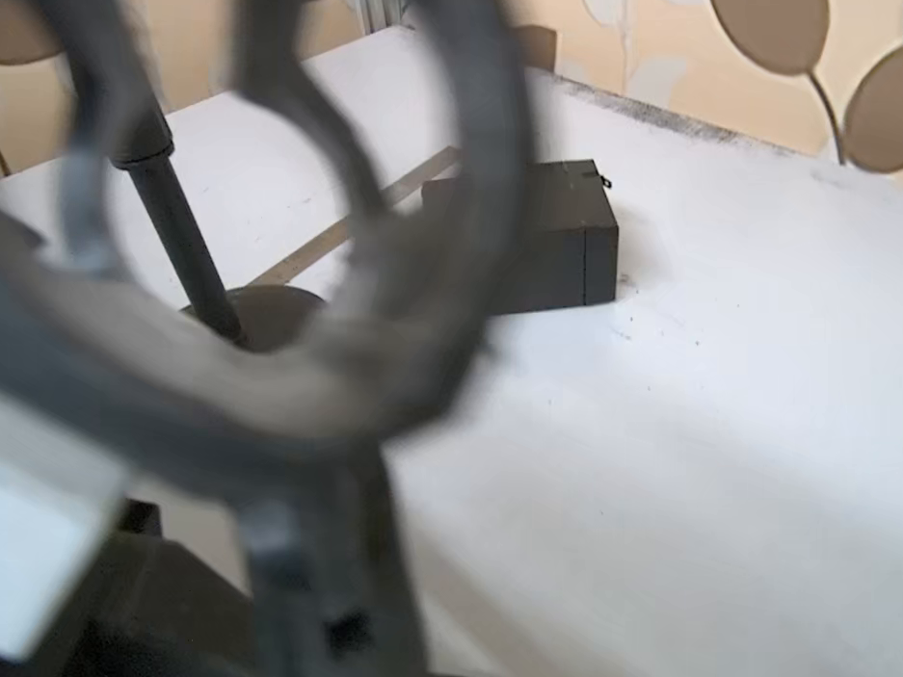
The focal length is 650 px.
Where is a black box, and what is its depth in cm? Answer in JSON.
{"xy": [570, 247], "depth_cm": 33.2}
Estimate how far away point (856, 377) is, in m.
0.308
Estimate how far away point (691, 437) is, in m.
0.290
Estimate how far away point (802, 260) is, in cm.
37.3
